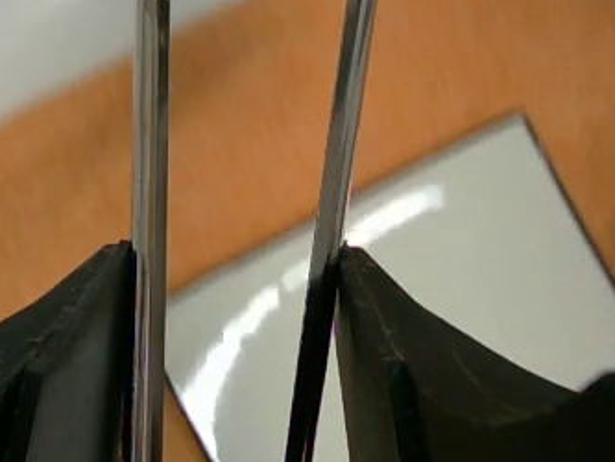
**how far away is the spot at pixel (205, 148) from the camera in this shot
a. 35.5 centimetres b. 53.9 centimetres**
a.

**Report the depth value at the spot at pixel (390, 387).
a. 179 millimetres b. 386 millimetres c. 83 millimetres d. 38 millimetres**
c.

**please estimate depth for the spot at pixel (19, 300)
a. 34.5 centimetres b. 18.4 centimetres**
a.

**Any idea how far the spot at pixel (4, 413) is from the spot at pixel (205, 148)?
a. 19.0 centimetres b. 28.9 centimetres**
b.

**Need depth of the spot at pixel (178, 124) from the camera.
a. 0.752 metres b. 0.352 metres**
b.

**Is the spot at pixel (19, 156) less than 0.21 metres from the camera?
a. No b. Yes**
a.

